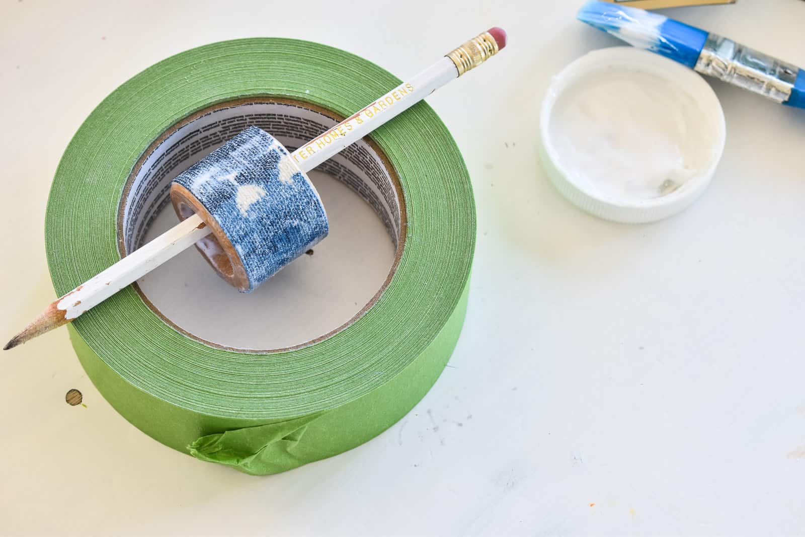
(1) How much is the width of the white plastic jar lid, in cm?
Solution: 7.1 centimeters.
(2) Is the roll of green tape at <281, 380>'s width under 7.4 centimeters?
Solution: No.
(3) the white plastic jar lid vs the white pencil, which is further away
Solution: The white plastic jar lid.
(4) How long does the white pencil measure from end to end, in cm?
Solution: 19.2 centimeters.
(5) Tell me the width of the white pencil in the real world. (Unit: cm)
Solution: 0.6 centimeters.
